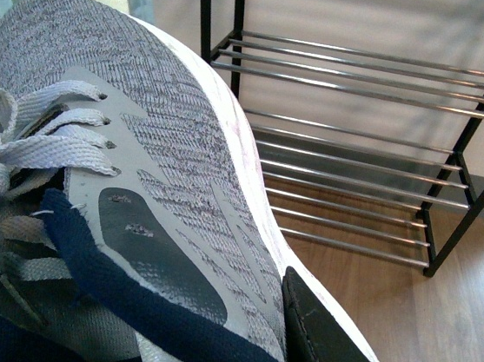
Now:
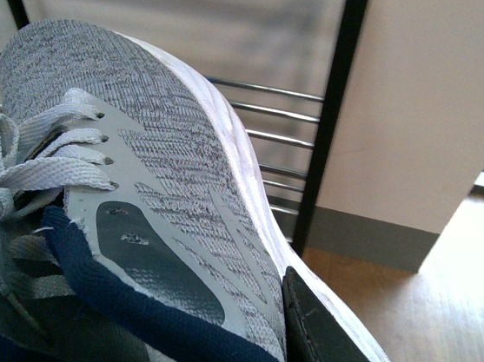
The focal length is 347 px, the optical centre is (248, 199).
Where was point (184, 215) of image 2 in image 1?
[187, 207]
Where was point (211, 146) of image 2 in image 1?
[214, 137]
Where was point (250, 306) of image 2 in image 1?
moved
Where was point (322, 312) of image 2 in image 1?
on the gripper
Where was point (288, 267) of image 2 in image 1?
on the gripper
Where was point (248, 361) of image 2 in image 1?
on the gripper
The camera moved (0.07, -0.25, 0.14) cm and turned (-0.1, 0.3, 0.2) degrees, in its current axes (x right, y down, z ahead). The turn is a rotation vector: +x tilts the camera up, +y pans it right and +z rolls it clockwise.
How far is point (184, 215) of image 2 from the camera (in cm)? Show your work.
Match in image 1: (187, 207)
Lens distortion: small
Corrected for the turn = (187, 207) rotated by (0.1, -0.3, -0.2) degrees = (185, 207)
Parallax in y = 207 - 215 = -8 px, too small to triangulate
Depth ≈ 8.5 cm
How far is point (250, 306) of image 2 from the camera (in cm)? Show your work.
Match in image 1: it moved, so can't triangulate
Depth ≈ 7.3 cm
